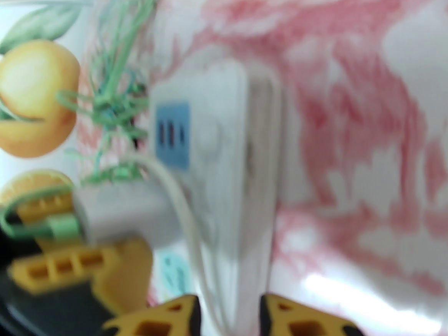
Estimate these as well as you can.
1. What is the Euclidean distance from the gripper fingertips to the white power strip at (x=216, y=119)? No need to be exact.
approx. 0.08 metres
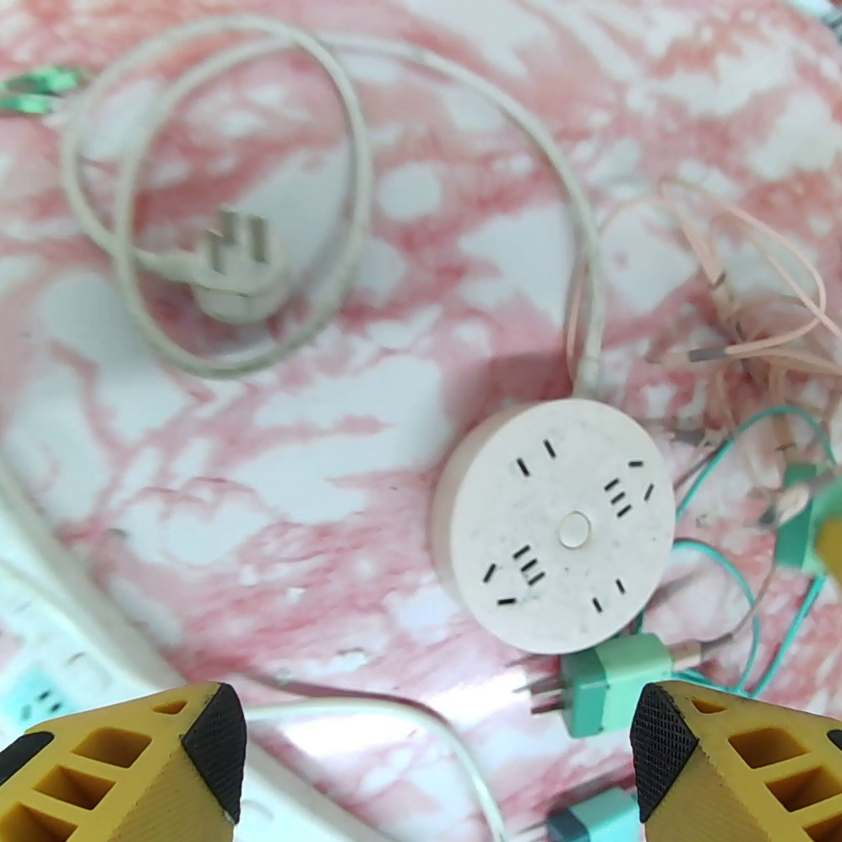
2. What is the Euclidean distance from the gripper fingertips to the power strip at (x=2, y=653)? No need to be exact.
approx. 0.17 metres
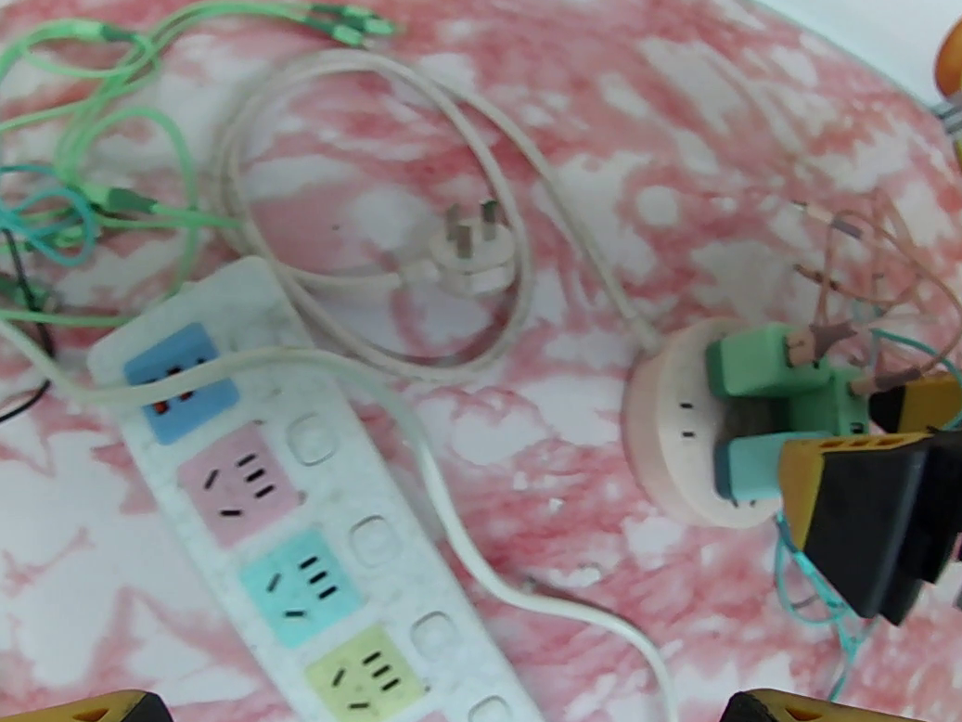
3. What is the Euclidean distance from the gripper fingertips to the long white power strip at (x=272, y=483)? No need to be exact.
approx. 0.13 metres
